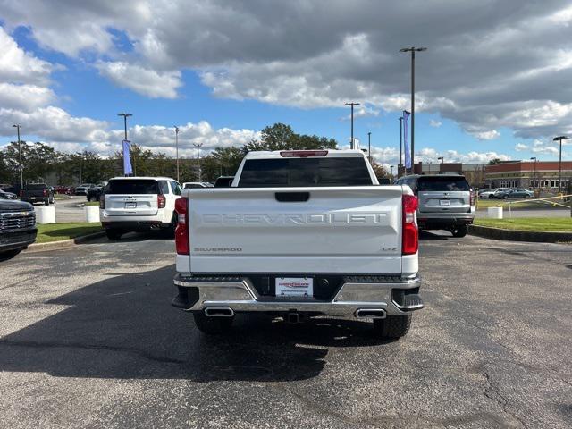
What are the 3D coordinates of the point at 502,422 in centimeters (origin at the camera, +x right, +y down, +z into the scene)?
(147, 141, 317)

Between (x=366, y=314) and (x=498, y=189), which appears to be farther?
(x=498, y=189)

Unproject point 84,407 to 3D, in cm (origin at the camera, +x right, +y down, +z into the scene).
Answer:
(-148, 142, 343)

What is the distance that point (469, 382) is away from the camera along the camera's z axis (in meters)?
3.79

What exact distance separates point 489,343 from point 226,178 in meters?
5.43

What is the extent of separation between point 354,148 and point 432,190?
743 centimetres

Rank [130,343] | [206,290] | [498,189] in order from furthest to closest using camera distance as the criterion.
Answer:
[498,189]
[130,343]
[206,290]

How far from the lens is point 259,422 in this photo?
3176mm

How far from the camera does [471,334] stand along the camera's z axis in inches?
197

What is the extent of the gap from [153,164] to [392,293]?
3058 inches

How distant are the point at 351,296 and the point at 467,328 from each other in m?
2.11

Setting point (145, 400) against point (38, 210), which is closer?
point (145, 400)

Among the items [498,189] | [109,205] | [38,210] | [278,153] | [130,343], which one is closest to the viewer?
[130,343]

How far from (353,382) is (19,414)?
98.7 inches

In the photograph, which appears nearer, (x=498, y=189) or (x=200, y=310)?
(x=200, y=310)

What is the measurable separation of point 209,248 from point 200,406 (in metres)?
1.25

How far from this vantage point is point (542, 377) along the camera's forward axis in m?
3.88

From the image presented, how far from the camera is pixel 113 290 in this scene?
283 inches

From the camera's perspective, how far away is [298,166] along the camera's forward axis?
19.6 ft

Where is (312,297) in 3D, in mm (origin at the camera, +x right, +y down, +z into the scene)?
(223, 698, 3939)

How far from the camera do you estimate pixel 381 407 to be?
3.39 m

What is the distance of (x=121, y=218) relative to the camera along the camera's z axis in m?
13.1

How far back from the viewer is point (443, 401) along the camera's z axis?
11.4 feet
